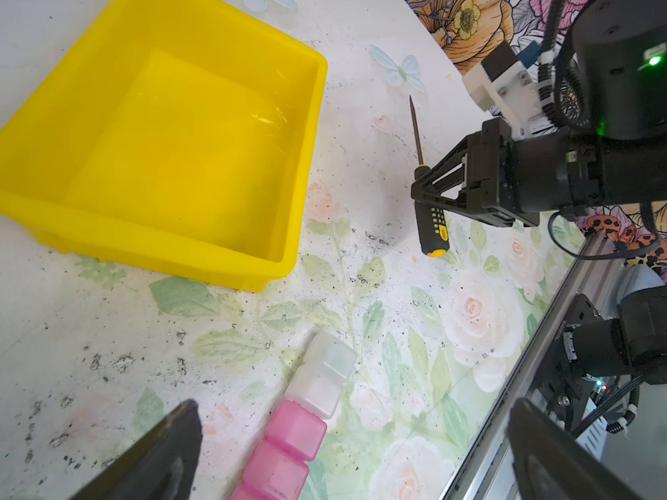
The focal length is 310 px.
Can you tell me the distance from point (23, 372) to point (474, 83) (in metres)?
0.369

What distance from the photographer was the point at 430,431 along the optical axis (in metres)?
0.290

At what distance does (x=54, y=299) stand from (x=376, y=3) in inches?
23.01

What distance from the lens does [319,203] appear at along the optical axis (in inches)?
13.02

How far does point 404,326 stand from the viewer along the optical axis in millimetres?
320

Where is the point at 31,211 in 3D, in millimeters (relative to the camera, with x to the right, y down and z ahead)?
(-158, -19, 180)

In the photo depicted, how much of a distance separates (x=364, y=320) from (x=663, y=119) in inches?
9.79

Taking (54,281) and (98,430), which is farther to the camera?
(54,281)

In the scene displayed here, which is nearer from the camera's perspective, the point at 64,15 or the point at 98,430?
the point at 98,430

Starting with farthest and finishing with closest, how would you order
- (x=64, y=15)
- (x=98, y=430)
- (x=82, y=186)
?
(x=64, y=15) > (x=82, y=186) > (x=98, y=430)

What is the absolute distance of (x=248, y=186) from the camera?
1.016 ft

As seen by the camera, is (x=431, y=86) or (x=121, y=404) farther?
(x=431, y=86)

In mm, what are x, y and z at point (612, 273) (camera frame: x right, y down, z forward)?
(478, 38, 497)

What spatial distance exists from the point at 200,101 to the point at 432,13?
0.581m

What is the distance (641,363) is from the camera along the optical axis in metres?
0.316

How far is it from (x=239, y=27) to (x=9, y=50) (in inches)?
7.24

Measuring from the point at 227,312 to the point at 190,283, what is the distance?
1.41 inches

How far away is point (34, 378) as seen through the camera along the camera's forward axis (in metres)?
0.209

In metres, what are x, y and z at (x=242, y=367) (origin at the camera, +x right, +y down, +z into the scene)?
(-0.069, 0.085, 0.252)

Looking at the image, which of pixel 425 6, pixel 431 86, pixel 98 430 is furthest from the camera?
pixel 425 6

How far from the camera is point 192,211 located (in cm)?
28.1

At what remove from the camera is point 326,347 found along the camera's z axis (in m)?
0.264

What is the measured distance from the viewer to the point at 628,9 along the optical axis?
0.142 metres
